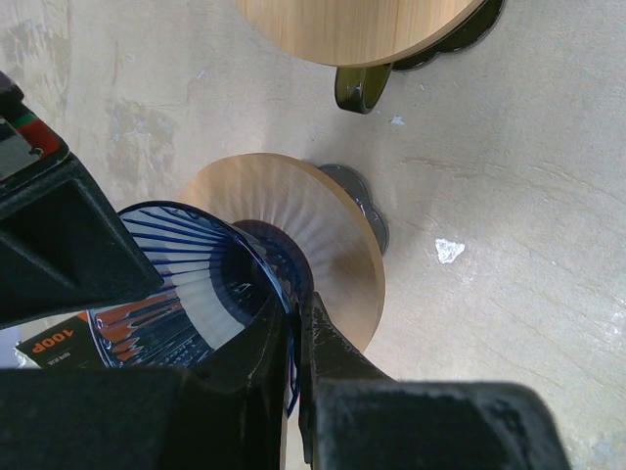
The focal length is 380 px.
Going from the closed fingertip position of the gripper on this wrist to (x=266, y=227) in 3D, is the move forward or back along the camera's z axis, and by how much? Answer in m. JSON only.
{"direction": "forward", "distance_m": 0.027}

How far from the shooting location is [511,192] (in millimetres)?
213

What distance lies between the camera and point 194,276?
182mm

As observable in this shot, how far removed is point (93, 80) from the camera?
32.8cm

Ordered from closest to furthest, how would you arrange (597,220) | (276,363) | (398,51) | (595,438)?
(276,363) < (398,51) < (597,220) < (595,438)

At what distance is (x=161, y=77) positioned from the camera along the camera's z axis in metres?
0.296

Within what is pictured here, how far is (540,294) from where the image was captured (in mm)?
222

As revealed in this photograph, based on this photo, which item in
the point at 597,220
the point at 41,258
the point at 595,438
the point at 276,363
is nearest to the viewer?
the point at 276,363

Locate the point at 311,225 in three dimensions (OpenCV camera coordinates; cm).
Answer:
(-0.3, -0.6, 16.9)

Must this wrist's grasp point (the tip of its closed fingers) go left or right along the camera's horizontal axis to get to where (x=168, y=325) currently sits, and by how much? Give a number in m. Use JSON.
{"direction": "left", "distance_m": 0.060}

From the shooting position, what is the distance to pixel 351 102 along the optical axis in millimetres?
167

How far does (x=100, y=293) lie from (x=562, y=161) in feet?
0.735

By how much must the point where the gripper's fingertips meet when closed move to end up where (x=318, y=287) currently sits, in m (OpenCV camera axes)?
(0.008, -0.003, 0.025)

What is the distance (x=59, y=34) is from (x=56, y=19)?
1.2cm

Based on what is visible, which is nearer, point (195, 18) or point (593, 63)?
point (593, 63)

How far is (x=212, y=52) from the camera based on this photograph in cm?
27.0

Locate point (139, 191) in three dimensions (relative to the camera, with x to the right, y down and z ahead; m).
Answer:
(-0.161, -0.042, 0.342)

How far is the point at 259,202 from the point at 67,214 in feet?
0.269

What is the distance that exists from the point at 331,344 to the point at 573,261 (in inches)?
7.19

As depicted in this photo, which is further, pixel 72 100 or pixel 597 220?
pixel 72 100

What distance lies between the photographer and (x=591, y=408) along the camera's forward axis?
0.228 meters

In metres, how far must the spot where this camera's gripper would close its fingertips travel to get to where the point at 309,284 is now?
0.024

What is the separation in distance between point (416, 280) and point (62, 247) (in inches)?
7.91

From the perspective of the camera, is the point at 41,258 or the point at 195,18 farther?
the point at 195,18

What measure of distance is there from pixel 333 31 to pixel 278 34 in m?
0.023

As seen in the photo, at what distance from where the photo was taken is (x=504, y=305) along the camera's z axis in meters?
0.232

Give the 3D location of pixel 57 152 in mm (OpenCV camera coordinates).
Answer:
(-60, -20, 87)
